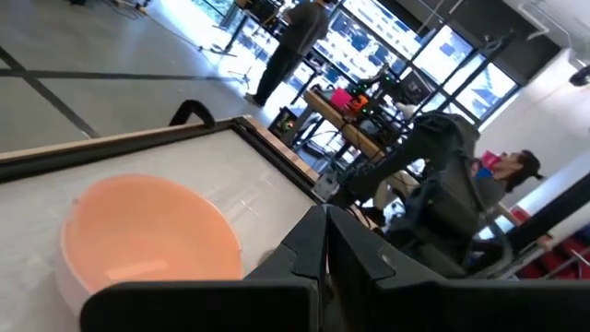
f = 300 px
Of the two, point (228, 57) and point (136, 135), the farther is point (228, 57).
For point (461, 264) versus point (487, 290), closer to the camera is point (487, 290).
As far as I can tell, point (556, 256) is 2.63 m from the camera.
The camera sees point (488, 80) at a depth of 3.56 m.
Along the camera's viewing axis, point (20, 184) is 0.34 m out.
The real-world distance between point (488, 80) and point (20, 184) is approximately 4.28 m.
